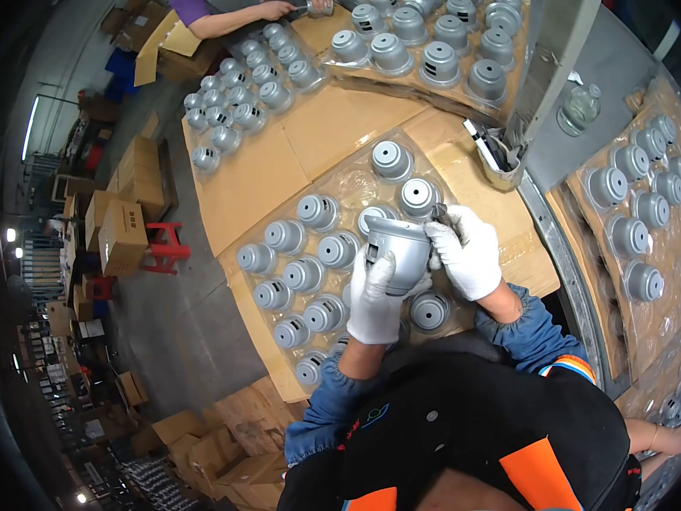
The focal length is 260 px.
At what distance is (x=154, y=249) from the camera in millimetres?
1647

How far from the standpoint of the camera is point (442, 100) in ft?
1.58

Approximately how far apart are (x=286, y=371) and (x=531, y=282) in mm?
666

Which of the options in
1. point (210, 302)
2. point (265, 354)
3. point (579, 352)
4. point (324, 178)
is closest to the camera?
point (579, 352)

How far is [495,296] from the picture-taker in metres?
0.26

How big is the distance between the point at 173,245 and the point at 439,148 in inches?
79.47

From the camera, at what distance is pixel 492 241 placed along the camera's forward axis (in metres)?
0.24

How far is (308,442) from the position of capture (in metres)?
0.27

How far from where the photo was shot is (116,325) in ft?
8.81

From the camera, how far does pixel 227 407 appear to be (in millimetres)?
1663

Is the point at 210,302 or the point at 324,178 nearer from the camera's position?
the point at 324,178

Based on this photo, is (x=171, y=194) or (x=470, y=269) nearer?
(x=470, y=269)

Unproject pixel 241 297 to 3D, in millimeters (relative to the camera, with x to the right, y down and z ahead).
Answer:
(-295, 126, 740)

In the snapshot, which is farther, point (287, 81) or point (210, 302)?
point (210, 302)

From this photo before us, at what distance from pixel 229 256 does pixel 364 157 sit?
49.5 centimetres

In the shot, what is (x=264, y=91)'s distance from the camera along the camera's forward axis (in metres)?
0.61

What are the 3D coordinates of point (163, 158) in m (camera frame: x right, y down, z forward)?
(-1.760, -0.943, 2.030)

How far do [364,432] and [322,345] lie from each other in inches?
16.37

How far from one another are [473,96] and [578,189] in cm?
28.6

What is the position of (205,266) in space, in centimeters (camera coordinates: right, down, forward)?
(-107.3, 9.3, 189.5)

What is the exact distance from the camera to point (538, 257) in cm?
44.7

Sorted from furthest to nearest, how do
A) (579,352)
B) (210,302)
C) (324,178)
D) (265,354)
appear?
1. (210,302)
2. (265,354)
3. (324,178)
4. (579,352)

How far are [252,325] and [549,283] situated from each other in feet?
2.57
